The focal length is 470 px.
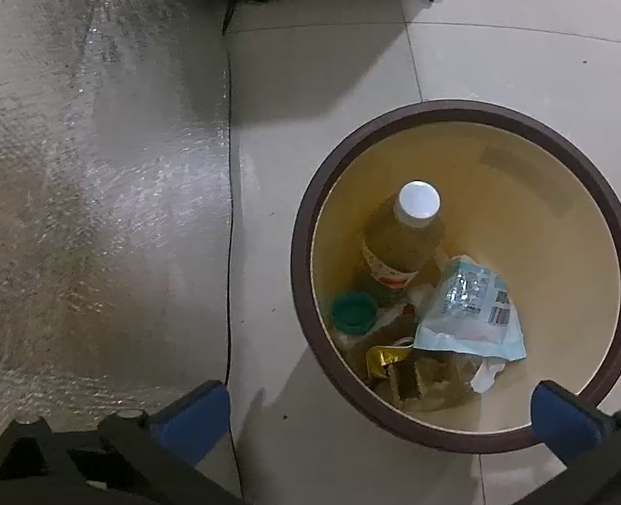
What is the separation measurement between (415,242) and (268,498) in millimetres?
336

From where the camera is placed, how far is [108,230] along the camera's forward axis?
247 mm

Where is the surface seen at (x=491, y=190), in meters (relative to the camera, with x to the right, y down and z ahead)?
(0.160, -0.057, 0.396)

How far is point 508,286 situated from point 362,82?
14.36 inches

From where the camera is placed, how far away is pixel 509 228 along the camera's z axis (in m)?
0.423

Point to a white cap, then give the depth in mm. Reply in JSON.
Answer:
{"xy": [419, 201], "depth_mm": 341}

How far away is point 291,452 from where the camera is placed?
498mm

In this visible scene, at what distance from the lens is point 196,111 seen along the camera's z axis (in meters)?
0.453

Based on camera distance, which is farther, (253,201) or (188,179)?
(253,201)

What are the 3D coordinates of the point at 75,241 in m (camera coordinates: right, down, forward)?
(-0.114, -0.007, 0.207)

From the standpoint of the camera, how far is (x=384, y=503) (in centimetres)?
47.2

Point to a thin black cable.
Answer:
(228,262)

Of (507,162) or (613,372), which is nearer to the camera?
(613,372)

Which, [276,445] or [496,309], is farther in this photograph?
[276,445]

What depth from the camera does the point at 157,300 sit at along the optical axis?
315 mm

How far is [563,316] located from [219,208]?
370 millimetres

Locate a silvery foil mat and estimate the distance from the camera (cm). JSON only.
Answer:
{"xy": [37, 132], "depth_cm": 17.5}

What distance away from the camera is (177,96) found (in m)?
0.390

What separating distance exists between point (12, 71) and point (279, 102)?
0.516 m

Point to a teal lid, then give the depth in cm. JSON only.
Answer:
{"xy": [354, 313], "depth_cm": 49.4}

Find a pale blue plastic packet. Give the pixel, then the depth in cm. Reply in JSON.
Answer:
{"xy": [471, 313], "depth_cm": 42.5}

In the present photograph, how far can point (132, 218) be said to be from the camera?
282 mm
